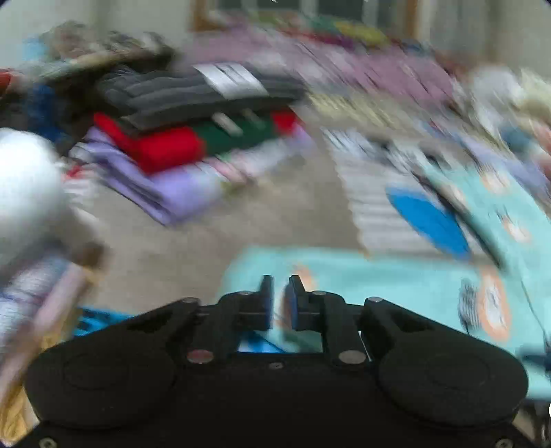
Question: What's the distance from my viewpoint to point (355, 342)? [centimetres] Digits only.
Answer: 6.6

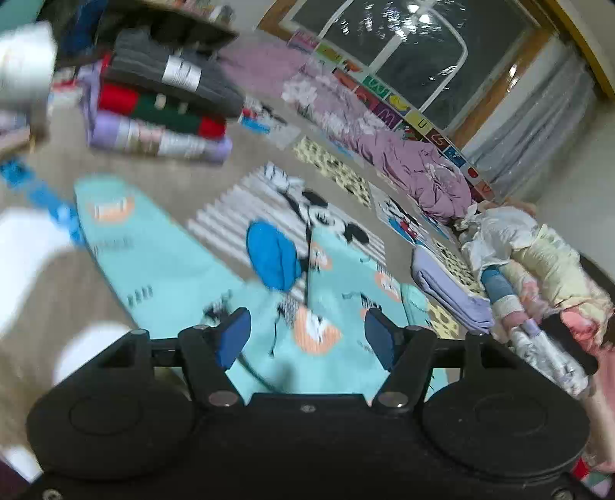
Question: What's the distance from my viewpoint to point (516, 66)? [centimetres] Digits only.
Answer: 123.9

